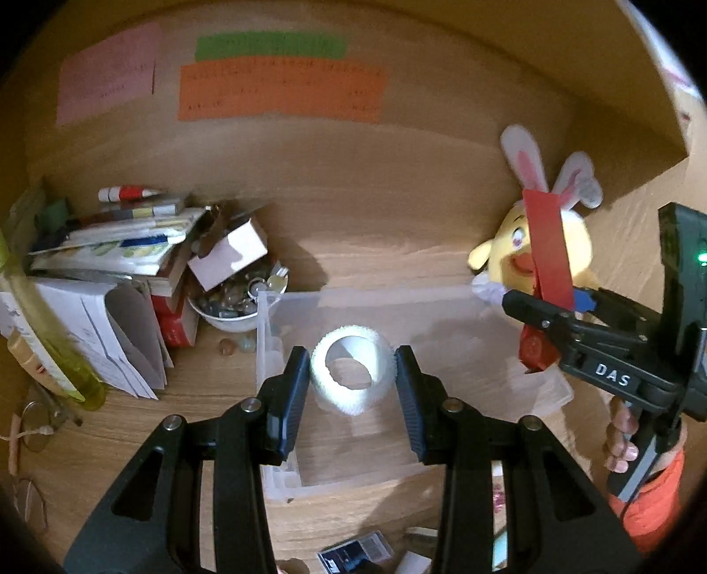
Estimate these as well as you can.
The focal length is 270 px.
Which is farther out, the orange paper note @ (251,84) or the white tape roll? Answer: The orange paper note
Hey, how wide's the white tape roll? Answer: 0.036 m
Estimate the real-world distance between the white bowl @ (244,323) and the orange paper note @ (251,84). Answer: 0.231 m
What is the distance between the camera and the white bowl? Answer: 0.236 m
